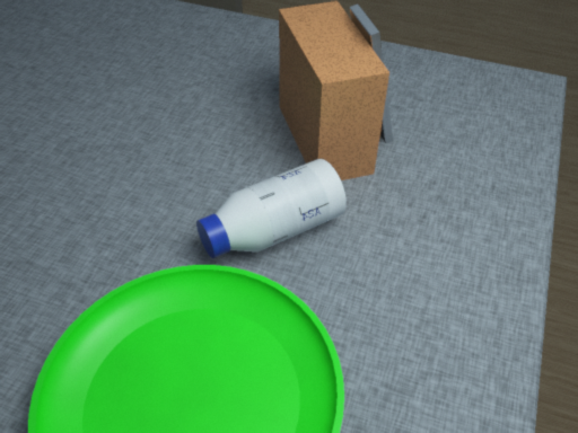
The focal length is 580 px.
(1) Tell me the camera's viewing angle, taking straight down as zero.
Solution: Approx. 43 deg.
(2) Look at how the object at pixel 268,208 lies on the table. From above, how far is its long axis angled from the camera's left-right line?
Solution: Approx. 31 deg.
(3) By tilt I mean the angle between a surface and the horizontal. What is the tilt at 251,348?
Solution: Approx. 0 deg.
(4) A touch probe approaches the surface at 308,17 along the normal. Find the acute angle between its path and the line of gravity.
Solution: Approx. 0 deg.
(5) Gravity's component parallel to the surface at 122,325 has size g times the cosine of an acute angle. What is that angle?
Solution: Approx. 67 deg.
